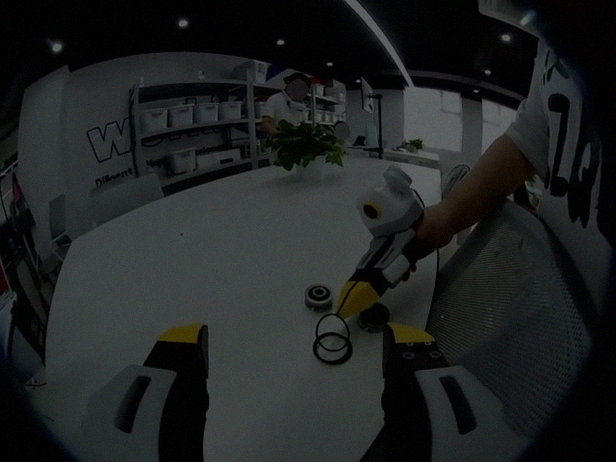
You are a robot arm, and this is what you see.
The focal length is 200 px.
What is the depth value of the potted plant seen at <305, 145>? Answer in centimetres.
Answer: Roughly 83.6 cm
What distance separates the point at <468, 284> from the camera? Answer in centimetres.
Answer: Roughly 23.8 cm
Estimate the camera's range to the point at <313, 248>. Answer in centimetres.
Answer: Roughly 42.2 cm
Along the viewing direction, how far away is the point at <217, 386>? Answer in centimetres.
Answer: Roughly 16.5 cm
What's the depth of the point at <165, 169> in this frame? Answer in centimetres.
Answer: Roughly 209.3 cm
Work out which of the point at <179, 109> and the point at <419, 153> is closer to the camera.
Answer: The point at <179, 109>
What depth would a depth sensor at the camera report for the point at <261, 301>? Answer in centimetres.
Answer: Roughly 29.1 cm
